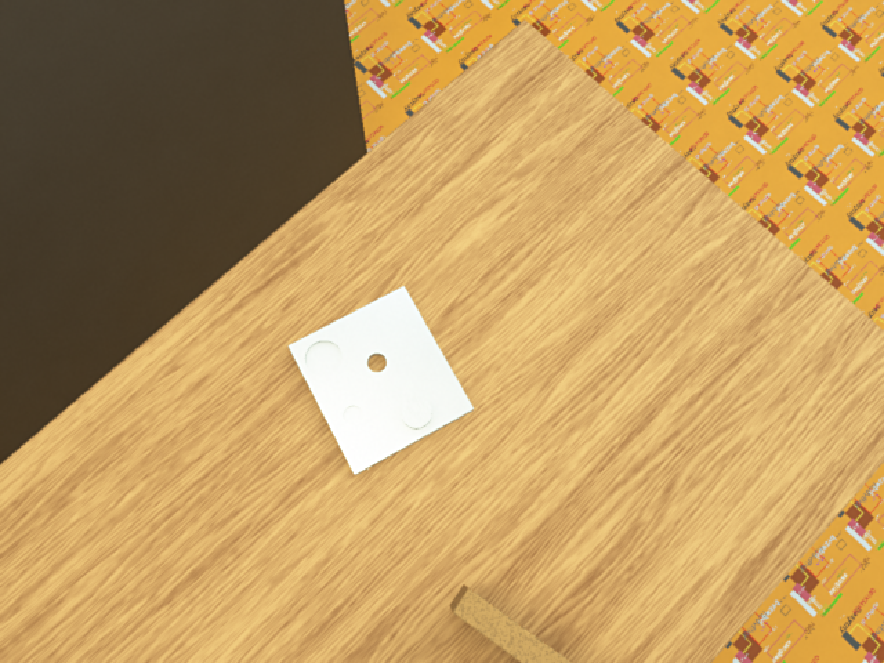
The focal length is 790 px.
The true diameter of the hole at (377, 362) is 0.018 meters.
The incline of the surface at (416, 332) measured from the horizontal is 0 deg.
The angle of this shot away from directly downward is 16 deg.
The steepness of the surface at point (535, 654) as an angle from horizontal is 0 deg.
